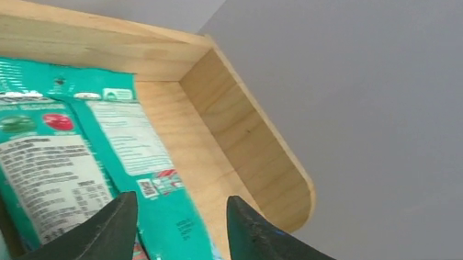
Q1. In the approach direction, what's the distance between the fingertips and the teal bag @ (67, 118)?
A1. Roughly 0.062 m.

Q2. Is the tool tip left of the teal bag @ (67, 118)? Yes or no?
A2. No.

